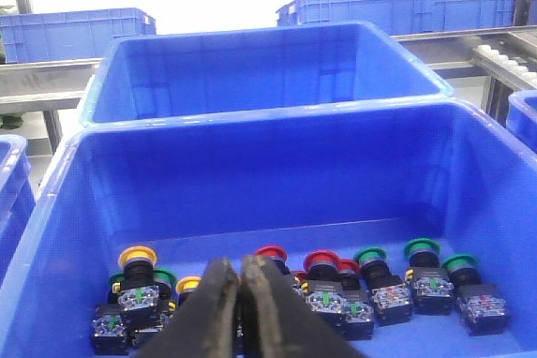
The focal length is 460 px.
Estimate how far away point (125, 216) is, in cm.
54.0
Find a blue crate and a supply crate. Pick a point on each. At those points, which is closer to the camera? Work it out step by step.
Blue crate: at (48, 37), depth ≈ 142.4 cm
Supply crate: at (182, 76), depth ≈ 78.4 cm
Depths: 78.4 < 142.4
Answer: supply crate
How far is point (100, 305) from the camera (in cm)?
44.8
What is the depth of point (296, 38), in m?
0.77
